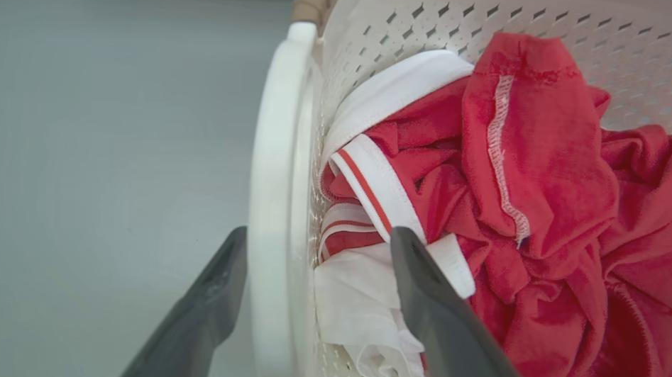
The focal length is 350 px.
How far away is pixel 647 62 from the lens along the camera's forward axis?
201mm

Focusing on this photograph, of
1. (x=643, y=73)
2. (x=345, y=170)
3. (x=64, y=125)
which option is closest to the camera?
(x=345, y=170)

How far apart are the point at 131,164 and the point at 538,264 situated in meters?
0.273

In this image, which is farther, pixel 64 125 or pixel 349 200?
pixel 64 125

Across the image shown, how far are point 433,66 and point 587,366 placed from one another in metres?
0.170

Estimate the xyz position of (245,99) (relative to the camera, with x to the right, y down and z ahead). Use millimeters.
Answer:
(-70, -69, 273)

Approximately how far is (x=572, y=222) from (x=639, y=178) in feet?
0.232

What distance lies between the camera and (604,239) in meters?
0.187

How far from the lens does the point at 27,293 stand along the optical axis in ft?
0.744

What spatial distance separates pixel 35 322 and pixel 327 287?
0.225m

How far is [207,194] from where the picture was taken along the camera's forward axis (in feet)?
0.844

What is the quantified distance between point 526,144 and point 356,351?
0.128m

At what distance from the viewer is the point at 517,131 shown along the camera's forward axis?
0.542ft

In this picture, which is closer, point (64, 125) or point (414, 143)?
point (414, 143)

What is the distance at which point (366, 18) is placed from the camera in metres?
0.150

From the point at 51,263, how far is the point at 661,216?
0.385 meters

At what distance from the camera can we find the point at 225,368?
228 mm

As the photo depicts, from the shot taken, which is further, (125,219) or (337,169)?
(125,219)

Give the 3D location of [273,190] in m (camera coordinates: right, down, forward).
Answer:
(-0.014, 0.001, 0.080)

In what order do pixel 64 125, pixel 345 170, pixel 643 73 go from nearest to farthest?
1. pixel 345 170
2. pixel 643 73
3. pixel 64 125

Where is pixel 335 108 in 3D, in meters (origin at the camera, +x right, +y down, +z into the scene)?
(0.000, -0.038, 0.170)

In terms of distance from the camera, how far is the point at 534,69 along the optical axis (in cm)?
15.2

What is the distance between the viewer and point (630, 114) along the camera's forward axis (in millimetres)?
234
